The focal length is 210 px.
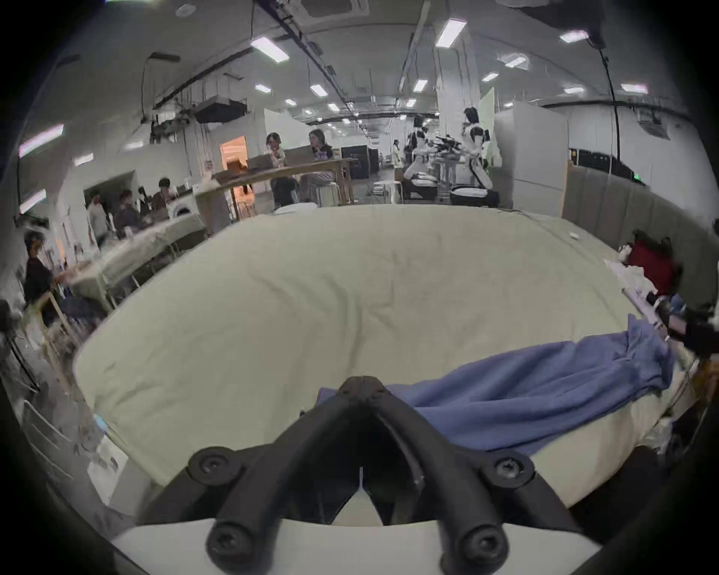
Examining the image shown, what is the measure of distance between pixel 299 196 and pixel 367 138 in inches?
252.64

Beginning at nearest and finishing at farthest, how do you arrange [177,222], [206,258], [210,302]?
[210,302], [206,258], [177,222]

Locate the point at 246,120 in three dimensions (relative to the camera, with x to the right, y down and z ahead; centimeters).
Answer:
(-359.0, -530.7, 475.2)

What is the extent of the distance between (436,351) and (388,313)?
0.101 metres

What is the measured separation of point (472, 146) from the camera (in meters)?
2.135

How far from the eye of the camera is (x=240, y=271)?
0.513 meters

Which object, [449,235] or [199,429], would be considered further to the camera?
[449,235]

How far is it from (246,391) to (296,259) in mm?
366

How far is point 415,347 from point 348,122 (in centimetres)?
895.6

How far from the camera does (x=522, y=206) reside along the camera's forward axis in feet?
7.942

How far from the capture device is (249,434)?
0.176 m

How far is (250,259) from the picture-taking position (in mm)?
573

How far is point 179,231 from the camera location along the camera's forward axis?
4.267ft

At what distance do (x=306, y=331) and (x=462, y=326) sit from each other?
23.3 centimetres

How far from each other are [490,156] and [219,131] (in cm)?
790.4

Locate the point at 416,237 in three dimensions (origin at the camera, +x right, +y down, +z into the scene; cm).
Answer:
(16.2, -14.6, 59.6)

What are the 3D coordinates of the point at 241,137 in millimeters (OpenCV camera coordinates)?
(-3860, -4892, 5116)

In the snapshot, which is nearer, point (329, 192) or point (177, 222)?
point (177, 222)

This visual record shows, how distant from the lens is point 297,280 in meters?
0.440

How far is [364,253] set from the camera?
0.527 metres

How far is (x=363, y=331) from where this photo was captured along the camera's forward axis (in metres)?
0.300

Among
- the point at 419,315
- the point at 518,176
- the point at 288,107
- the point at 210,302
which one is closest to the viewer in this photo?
the point at 419,315

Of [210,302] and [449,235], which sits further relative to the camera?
[449,235]
